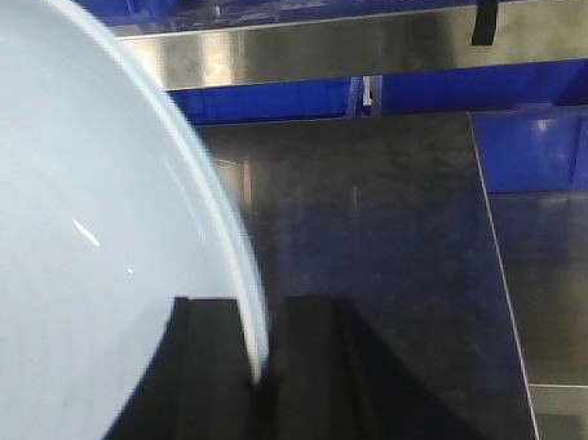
**Question:** As seen in the photo, which lies farther from the camera: the surface at (166, 35) or the surface at (430, 298)?
A. the surface at (166, 35)
B. the surface at (430, 298)
**Answer:** A. the surface at (166, 35)

**Question:** Compute the norm of the vector from the surface at (204, 41) to the surface at (113, 81).
A. 26.1 cm
B. 49.8 cm
C. 95.0 cm
**Answer:** B. 49.8 cm

**Question:** From the camera, how far is the surface at (113, 81)?
A. 6.6 cm
B. 3.4 cm
C. 12.8 cm
**Answer:** C. 12.8 cm

**Question:** Which one is farther, camera-wise: the surface at (513, 128) or the surface at (449, 425)?
A. the surface at (449, 425)
B. the surface at (513, 128)
**Answer:** B. the surface at (513, 128)

**Question:** Can you tell how far the surface at (42, 54) is from the camera?
A. 8.4 cm
B. 13.6 cm
C. 5.2 cm
D. 21.8 cm
**Answer:** B. 13.6 cm

**Question:** What distance is the surface at (204, 41) from the camera at?
A. 27.6 cm
B. 60.2 cm
**Answer:** B. 60.2 cm

**Question:** how far the surface at (42, 54) from the surface at (513, 128)
A. 317.7 cm
B. 60.0 cm
C. 104.5 cm
D. 182.2 cm
**Answer:** C. 104.5 cm

